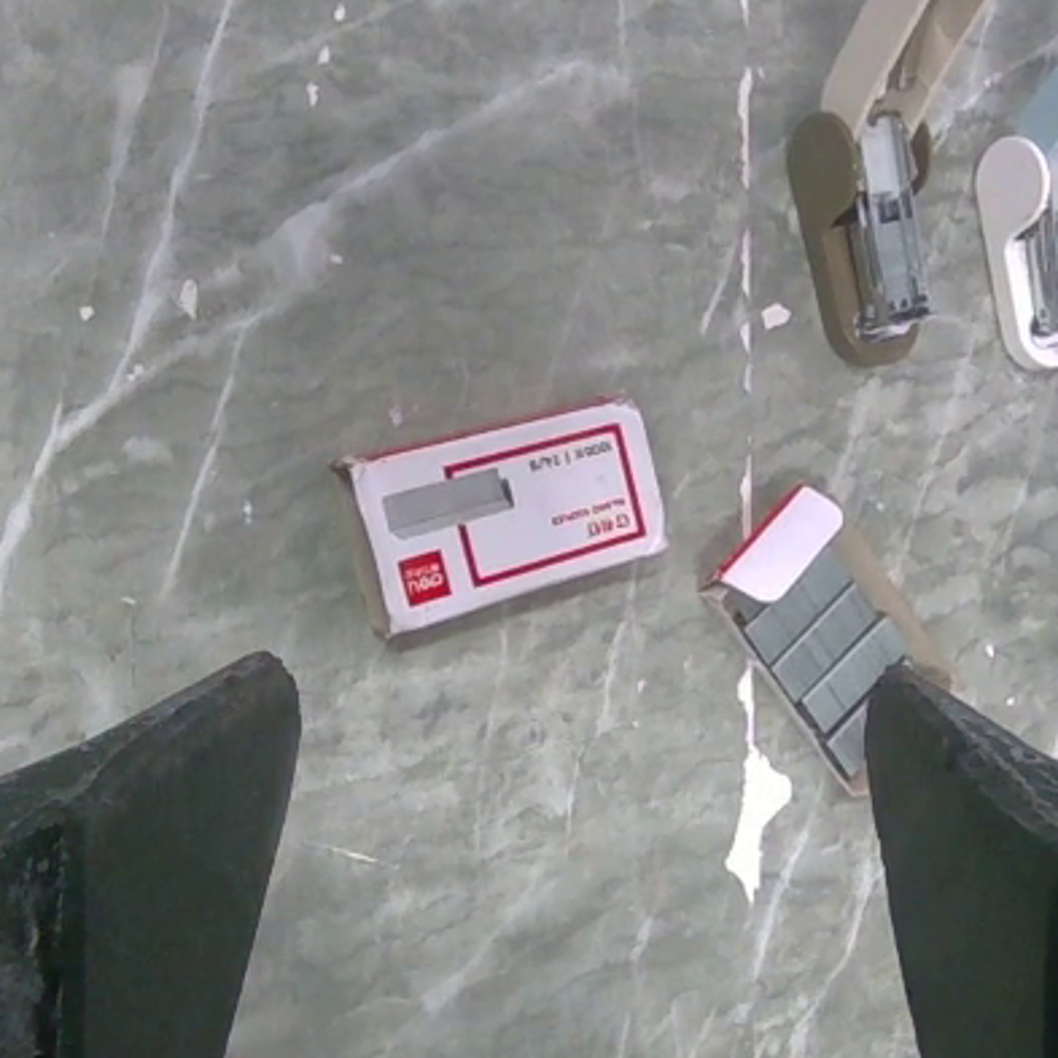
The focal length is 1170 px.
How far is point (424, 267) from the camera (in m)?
0.261
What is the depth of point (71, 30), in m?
0.228
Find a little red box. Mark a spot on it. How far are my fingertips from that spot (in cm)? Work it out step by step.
Where the fingertips would meet: pixel (576, 677), depth ≈ 14.9 cm
Little red box: pixel (512, 507), depth ≈ 25.5 cm
Ahead = object depth - fingertip depth = 25.5 - 14.9 = 10.6 cm
Right of the fingertips ≈ -1.8 cm
Down from the fingertips ≈ -2.5 cm
Total distance = √(ahead² + right² + down²) = √(10.6² + (-1.8)² + (-2.5)²) = 11.0 cm
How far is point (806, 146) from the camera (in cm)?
29.7
